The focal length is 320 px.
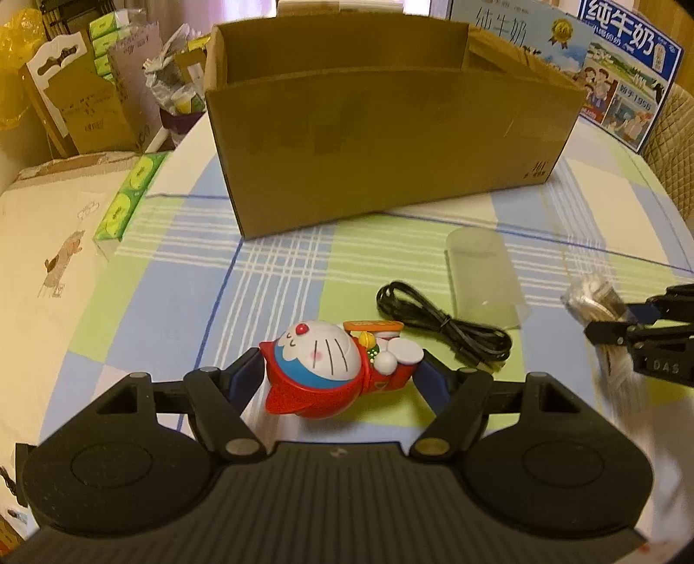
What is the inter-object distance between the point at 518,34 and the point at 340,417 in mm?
551

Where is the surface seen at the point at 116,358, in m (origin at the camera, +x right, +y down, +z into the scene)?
(-0.154, 0.057, 0.180)

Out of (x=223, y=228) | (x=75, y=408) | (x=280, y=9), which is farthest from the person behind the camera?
(x=280, y=9)

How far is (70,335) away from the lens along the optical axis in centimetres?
45.3

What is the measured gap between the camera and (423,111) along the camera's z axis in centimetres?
18.8

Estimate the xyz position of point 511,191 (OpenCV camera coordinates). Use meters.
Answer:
(0.177, -0.086, 0.290)

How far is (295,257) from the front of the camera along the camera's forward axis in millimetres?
236

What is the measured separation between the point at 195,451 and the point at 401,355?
9.5 cm

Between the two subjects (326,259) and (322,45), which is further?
(322,45)

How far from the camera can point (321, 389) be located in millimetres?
119

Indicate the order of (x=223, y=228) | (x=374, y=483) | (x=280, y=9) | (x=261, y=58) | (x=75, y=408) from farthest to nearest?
(x=280, y=9) > (x=261, y=58) > (x=223, y=228) > (x=75, y=408) > (x=374, y=483)

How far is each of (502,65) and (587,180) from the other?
0.19 metres

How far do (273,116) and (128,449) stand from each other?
16.9 centimetres

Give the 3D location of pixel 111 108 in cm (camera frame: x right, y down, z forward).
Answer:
(-67.0, -49.4, 68.2)

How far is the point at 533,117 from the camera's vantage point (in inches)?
8.44

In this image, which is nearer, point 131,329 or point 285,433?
point 285,433

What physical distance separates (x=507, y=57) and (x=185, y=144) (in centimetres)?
39.1

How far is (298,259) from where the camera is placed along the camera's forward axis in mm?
236

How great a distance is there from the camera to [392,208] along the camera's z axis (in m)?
0.27

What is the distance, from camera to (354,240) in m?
0.25

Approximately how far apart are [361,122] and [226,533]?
202 millimetres

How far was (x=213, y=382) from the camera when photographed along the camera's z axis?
9.7cm
